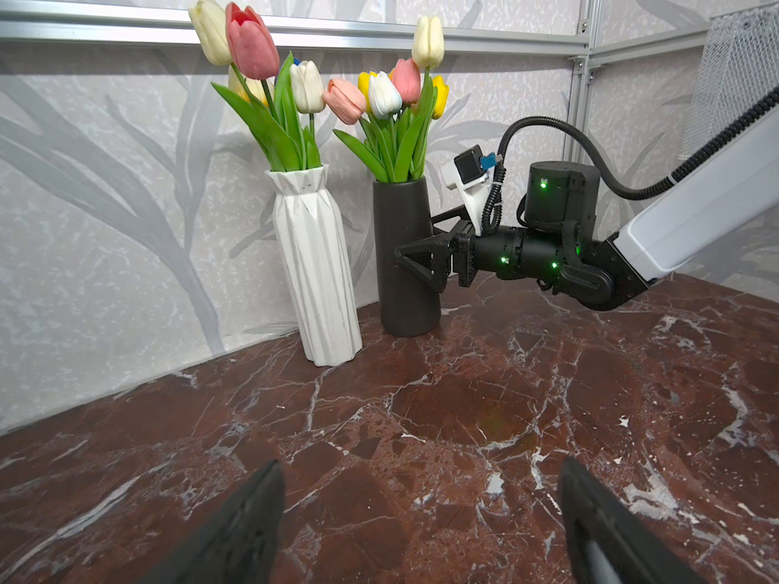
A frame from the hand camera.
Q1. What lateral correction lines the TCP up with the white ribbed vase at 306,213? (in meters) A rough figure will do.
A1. left 0.12 m

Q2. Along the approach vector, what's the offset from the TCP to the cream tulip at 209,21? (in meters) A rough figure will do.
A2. about 0.28 m

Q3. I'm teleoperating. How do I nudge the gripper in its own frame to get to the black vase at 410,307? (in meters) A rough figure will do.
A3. left 0.01 m / down 0.15 m / forward 0.36 m

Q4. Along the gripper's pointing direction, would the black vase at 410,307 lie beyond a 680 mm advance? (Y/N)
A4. N

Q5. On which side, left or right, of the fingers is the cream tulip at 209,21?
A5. left

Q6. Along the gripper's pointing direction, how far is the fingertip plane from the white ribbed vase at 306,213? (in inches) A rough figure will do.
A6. about 12 in

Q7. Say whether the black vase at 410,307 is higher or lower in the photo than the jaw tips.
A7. higher

